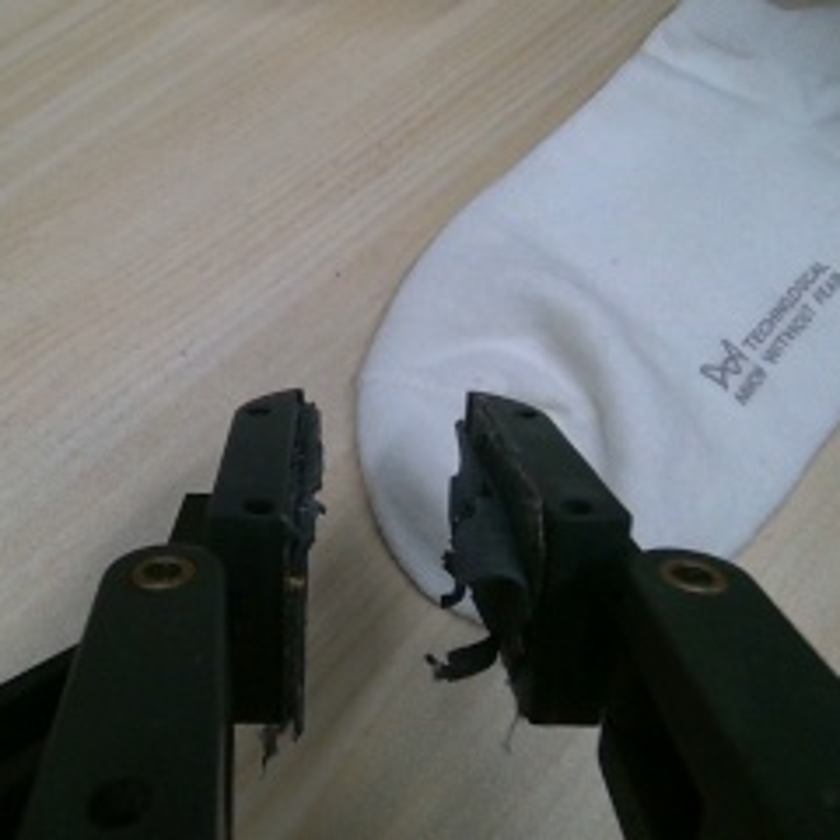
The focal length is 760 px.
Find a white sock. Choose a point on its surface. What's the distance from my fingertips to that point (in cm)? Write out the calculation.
Where the fingertips would meet: at (387, 470), depth ≈ 11.4 cm
White sock: at (670, 288), depth ≈ 15.4 cm
Ahead = object depth − fingertip depth = 15.4 − 11.4 = 4.0 cm
Right of the fingertips ≈ 6.1 cm
Down from the fingertips ≈ -3.4 cm
Straight-line distance = √(ahead² + right² + down²) = √(4.0² + 6.1² + (-3.4)²) = 8.0 cm
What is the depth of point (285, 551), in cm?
7.3
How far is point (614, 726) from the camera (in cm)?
7.4
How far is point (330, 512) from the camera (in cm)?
12.8
